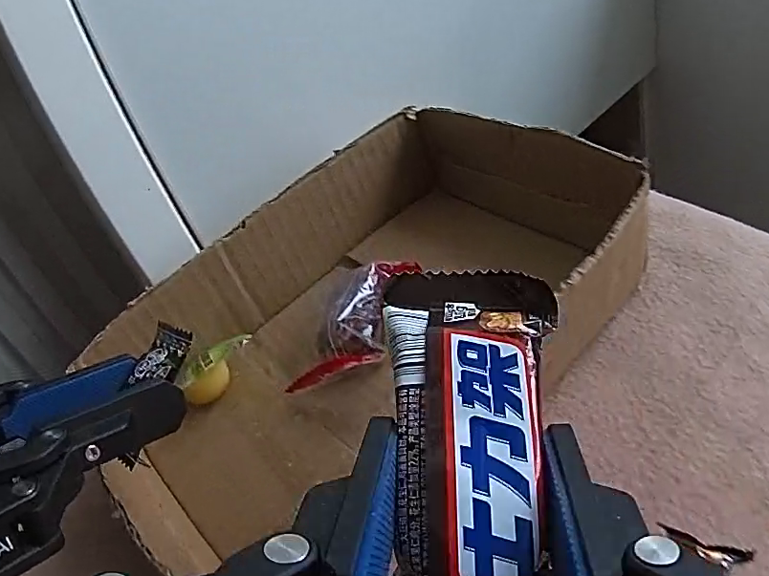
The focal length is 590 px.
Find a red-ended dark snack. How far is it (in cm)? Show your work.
Position in the image: (462, 333)
Endpoints: (397, 445), (540, 445)
Span in pixels = 540 - 397 = 143 px
Real span ≈ 2.7 cm
Distance = focal length × real span / span in pixels = 590 × 2.7 / 143 = 11.1 cm
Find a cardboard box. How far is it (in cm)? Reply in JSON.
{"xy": [451, 191], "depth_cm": 36.4}
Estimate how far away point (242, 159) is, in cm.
34.3
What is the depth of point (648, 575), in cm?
7.1
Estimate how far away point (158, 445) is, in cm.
26.4
